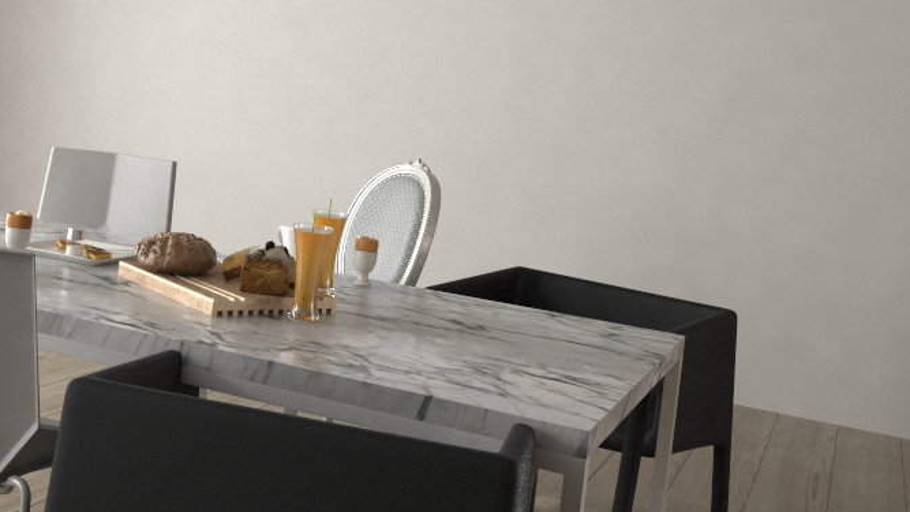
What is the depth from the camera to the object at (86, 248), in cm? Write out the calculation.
Edge pixels: (56, 243), (111, 256)
Physical span across the line of sight ≈ 11.7 cm
Span in the image = √((111 - 56)² + (256 - 243)²) = 57 px
Focal length ≈ 1210 px
Distance from the camera = focal length × physical span / span in the image = 1210 × 11.7 / 57 = 248.4 cm
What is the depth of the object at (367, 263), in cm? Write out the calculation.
Edge pixels: (367, 236), (362, 284)
Physical span across the line of sight ≈ 10.1 cm
Span in the image = √((367 - 362)² + (284 - 236)²) = 48 px
Distance from the camera = focal length × physical span / span in the image = 1210 × 10.1 / 48 = 254.6 cm
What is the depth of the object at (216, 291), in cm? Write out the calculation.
Edge pixels: (119, 263), (292, 302)
Physical span across the line of sight ≈ 33.1 cm
Span in the image = √((292 - 119)² + (302 - 263)²) = 177 px
Distance from the camera = focal length × physical span / span in the image = 1210 × 33.1 / 177 = 226.3 cm
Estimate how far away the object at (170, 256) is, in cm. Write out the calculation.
Edge pixels: (134, 251), (215, 257)
Physical span across the line of sight ≈ 15.3 cm
Span in the image = √((215 - 134)² + (257 - 251)²) = 81 px
Distance from the camera = focal length × physical span / span in the image = 1210 × 15.3 / 81 = 228.6 cm
